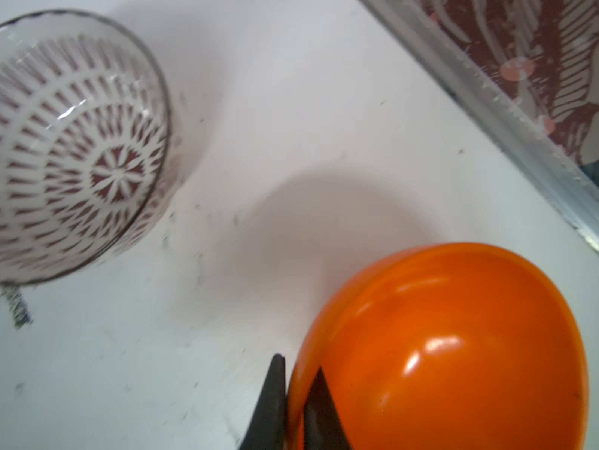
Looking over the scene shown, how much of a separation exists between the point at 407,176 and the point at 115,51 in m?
0.168

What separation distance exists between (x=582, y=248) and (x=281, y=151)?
182 millimetres

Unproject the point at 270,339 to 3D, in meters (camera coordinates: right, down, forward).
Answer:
(-0.017, 0.061, 0.145)

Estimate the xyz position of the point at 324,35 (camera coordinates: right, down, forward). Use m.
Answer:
(0.017, -0.122, 0.172)

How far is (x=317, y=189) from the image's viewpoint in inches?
6.17

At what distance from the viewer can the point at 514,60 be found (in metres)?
0.192

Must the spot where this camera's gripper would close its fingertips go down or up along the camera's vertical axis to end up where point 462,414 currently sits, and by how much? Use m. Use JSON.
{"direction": "down", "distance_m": 0.025}

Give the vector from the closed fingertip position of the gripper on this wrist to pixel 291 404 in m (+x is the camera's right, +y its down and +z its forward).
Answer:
(0.001, -0.001, -0.022)

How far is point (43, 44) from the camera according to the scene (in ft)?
0.389

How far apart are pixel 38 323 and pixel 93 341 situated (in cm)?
3.7

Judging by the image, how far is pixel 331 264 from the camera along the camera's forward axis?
150 millimetres

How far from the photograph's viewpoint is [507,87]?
0.681 feet

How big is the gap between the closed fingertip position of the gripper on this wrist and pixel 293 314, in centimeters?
5.1

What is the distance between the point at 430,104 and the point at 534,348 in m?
0.133

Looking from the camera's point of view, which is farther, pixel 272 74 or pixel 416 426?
pixel 272 74

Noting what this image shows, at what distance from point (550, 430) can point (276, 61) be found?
0.221 meters

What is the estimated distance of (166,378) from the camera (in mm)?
143

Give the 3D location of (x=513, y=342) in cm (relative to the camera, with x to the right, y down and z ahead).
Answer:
(9.1, 4.7, 11.0)

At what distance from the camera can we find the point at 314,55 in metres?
0.170

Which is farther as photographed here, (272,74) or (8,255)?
(272,74)

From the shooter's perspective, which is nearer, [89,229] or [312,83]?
[89,229]

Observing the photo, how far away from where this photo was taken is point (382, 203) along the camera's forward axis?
15.4cm

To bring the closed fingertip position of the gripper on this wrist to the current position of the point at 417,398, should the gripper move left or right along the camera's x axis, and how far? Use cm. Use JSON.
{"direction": "right", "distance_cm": 5.3}

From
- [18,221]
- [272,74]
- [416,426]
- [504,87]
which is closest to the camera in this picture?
[416,426]

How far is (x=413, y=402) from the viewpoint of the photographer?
0.353ft

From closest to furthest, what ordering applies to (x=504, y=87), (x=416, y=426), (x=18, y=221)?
(x=416, y=426) → (x=18, y=221) → (x=504, y=87)
